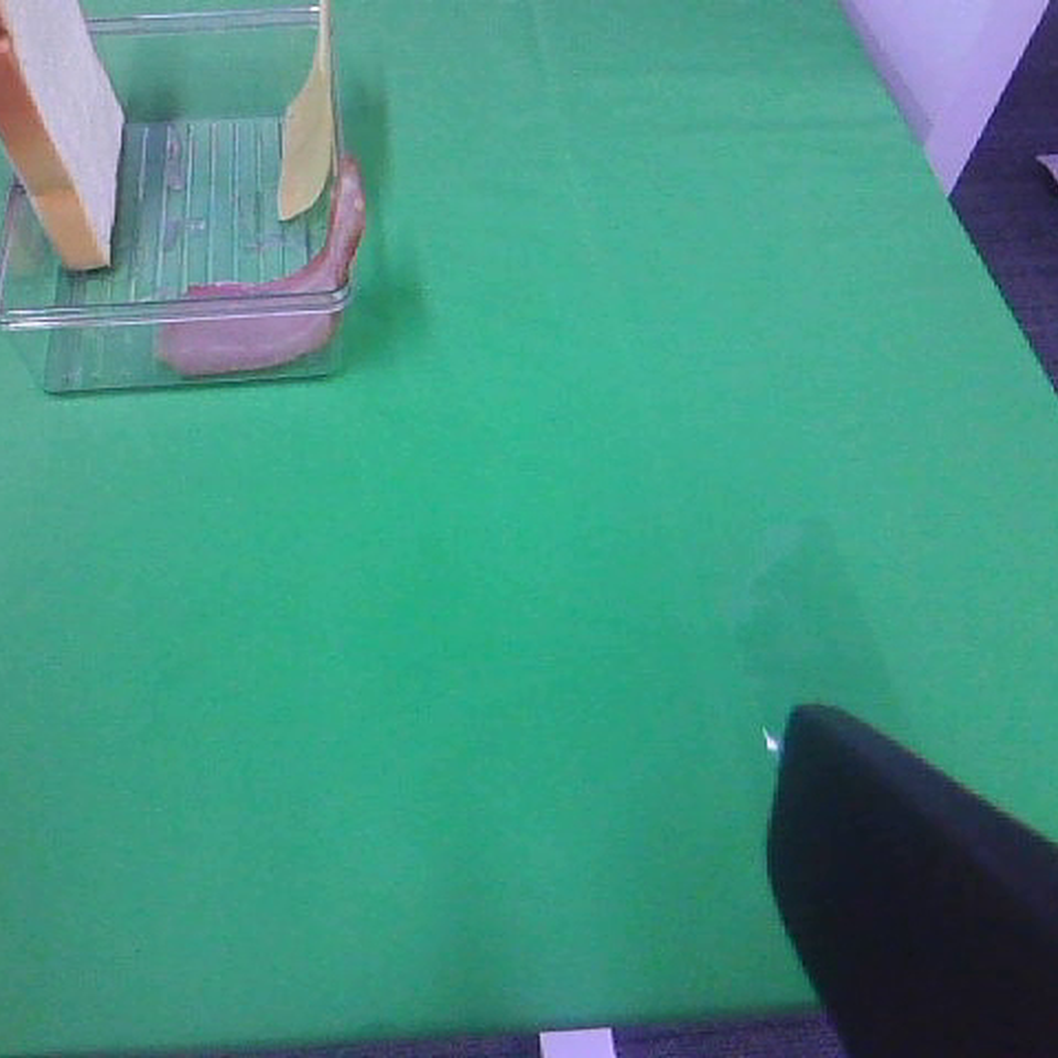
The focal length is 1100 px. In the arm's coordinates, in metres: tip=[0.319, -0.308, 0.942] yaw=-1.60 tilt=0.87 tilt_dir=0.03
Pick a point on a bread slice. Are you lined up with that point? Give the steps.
Bread slice: pixel (34, 65)
Going straight down, the gripper lands at: (415, 976)
Gap right in the picture ≈ -0.133 m
Gap up in the picture ≈ 0.307 m
Picture right, in the arm's axes = (cos(yaw), sin(yaw)) = (cos(-1.60), sin(-1.60)) = (-0.029, -1.000)
Picture up, in the arm's axes = (-sin(yaw), cos(yaw)) = (1.000, -0.029)
Move = gap right * picture right + gap up * picture up = -0.133 * (-0.029, -1.000) + 0.307 * (1.000, -0.029) = (0.311, 0.124) m
New position = tip + move = (0.319, -0.308) + (0.311, 0.124) = (0.630, -0.184) m
Distance to move = sqrt(0.311^2 + 0.124^2) = 0.335 m
Lined up (within 0.02 m)? 0.335 >= 0.02, so no
